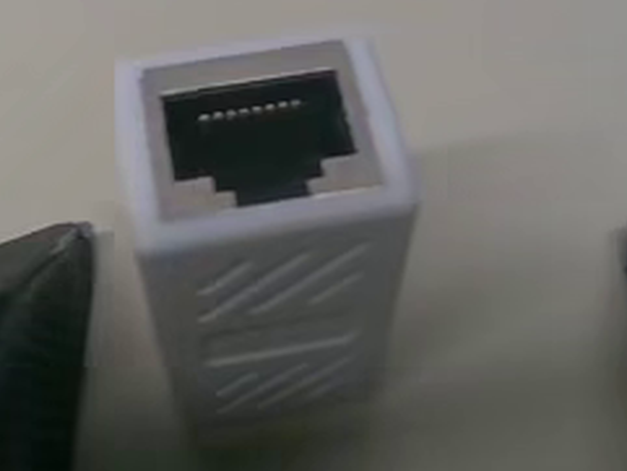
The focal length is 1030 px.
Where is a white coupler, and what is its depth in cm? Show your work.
Pixel: (269, 222)
Endpoints: (136, 258), (414, 217)
Apparent size = sqrt((414 - 136)^2 + (258 - 217)^2) = 281 px
Real size ≈ 2.1 cm
Distance from the camera = focal length * real size / apparent size = 1030 * 2.1 / 281 = 7.7 cm
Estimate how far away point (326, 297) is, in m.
0.083
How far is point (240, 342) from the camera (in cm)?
8.3
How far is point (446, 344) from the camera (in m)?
0.099
